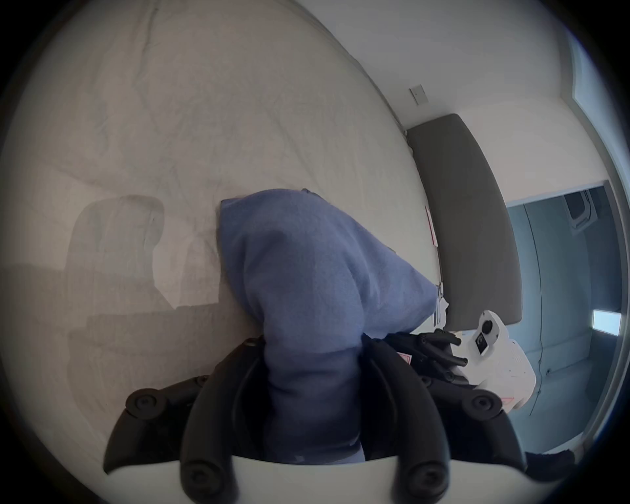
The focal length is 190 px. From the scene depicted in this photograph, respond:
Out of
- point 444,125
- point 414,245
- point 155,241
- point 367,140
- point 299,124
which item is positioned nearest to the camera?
point 155,241

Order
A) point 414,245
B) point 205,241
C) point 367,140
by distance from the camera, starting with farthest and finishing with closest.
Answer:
point 414,245, point 367,140, point 205,241

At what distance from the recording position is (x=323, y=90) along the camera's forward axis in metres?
0.215

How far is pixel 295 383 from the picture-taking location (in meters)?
0.069

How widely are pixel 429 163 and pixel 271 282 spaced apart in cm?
141.6

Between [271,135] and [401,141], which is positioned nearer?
[271,135]

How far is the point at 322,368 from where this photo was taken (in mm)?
72

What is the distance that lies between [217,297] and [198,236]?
32 millimetres

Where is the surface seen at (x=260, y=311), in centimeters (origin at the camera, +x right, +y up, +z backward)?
(-2.7, -2.9, -8.7)

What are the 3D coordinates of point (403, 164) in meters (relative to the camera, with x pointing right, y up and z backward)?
(0.311, 0.312, -0.569)

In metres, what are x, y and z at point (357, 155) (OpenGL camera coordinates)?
(0.061, 0.141, -0.243)

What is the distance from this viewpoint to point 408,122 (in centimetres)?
113.7

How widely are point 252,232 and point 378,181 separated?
0.873ft

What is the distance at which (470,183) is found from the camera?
844 millimetres

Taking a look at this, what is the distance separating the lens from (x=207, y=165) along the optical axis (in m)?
0.086

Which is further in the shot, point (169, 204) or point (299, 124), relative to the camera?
point (299, 124)

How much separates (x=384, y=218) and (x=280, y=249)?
0.750 ft

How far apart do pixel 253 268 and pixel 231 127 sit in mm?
95

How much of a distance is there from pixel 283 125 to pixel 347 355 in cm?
17.1

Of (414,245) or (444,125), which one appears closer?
(414,245)

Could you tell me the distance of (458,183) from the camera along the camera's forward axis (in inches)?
35.42

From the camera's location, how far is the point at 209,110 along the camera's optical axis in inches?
3.31

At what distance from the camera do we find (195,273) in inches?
3.05
